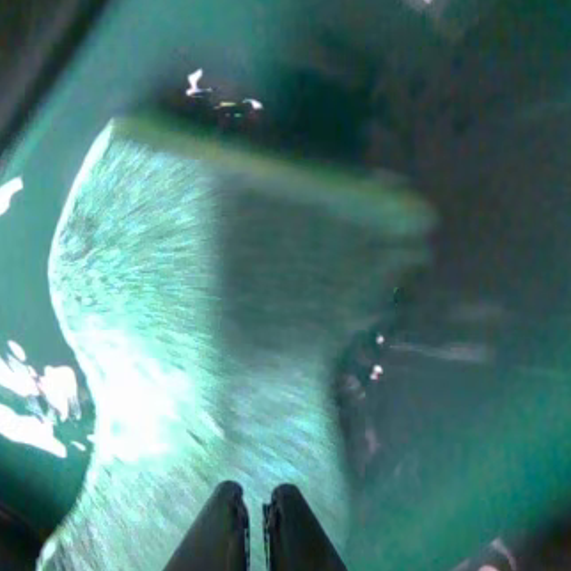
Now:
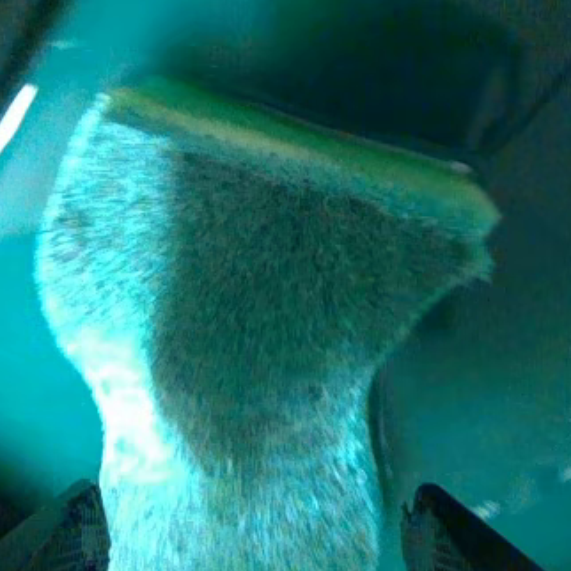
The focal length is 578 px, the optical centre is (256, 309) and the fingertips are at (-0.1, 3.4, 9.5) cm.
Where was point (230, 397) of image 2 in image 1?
[214, 371]
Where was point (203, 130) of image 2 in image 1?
[192, 152]
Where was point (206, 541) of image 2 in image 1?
[192, 504]
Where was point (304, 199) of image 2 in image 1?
[272, 204]
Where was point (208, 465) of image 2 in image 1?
[195, 433]
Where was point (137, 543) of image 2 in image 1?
[131, 516]
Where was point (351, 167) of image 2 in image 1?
[309, 180]
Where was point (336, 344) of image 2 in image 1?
[301, 323]
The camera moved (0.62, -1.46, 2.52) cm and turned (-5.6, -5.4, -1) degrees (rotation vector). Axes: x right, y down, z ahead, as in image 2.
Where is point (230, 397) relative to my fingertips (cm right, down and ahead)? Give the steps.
In image 1: (214, 371)
Lens distortion: small
With the camera's turn undone = (214, 371) rotated by (5.6, 5.4, 1) degrees = (268, 314)
Shift in y = 314 - 397 = -83 px
Pixels from centre = 314 - 309 = 5 px
Depth = (focal length * move down - pixels from centre * move ahead) / shift = (578 * (-1.46) - 5 * 2.52) / (-83) = (-843.88 - 12.6) / (-83) = -856.48 / (-83) = 10.3 cm
Right of the camera = (x - centre x) * depth / focal length = (230 - 256) * 10.3 / 578 = -0.5 cm
Down from the camera = (y - centre y) * depth / focal length = (397 - 309) * 10.3 / 578 = 1.6 cm
From the fingertips = (right, down, depth) - fingertips = (-0.5, 1.6, 10.3) - (-0.1, 3.4, 9.5) = (-0.4, -1.8, 0.8) cm
Between the fingers? maybe
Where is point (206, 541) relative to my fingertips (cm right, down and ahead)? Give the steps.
In image 1: (192, 504)
Lens distortion: small
With the camera's turn undone = (192, 504) rotated by (5.6, 5.4, 1) degrees = (245, 441)
Shift in y = 441 - 541 = -100 px
Pixels from centre = 441 - 309 = 132 px
Depth = (focal length * move down - pixels from centre * move ahead) / shift = (578 * (-1.46) - 132 * 2.52) / (-100) = (-843.88 - 332.64) / (-100) = -1176.52 / (-100) = 11.8 cm
Right of the camera = (x - centre x) * depth / focal length = (206 - 256) * 11.8 / 578 = -1.0 cm
Down from the camera = (y - centre y) * depth / focal length = (541 - 309) * 11.8 / 578 = 4.7 cm
From the fingertips = (right, down, depth) - fingertips = (-1.0, 4.7, 11.8) - (-0.1, 3.4, 9.5) = (-0.9, 1.3, 2.3) cm
Between the fingers? no
